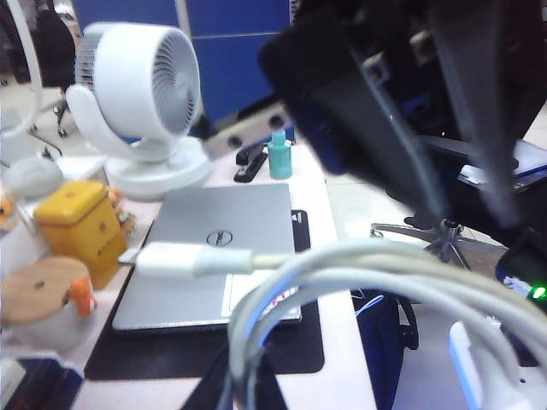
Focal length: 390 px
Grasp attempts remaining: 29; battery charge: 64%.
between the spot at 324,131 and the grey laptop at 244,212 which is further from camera the grey laptop at 244,212
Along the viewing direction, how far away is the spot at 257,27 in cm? 223.1 cm
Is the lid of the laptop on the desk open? No, the lid of the laptop is closed.
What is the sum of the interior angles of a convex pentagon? The interior angles of a convex pentagon sum to 540 degrees.
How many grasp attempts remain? There are 29 grasp attempts remaining.
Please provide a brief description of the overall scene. The photo shows an office desk with a closed laptop resting on a black mat, beside a white fan, a yellow container and other small items. Blurred dark gripper parts and pale cables occupy the foreground. Office chairs and a pale floor are visible in the background.
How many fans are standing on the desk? One fan.
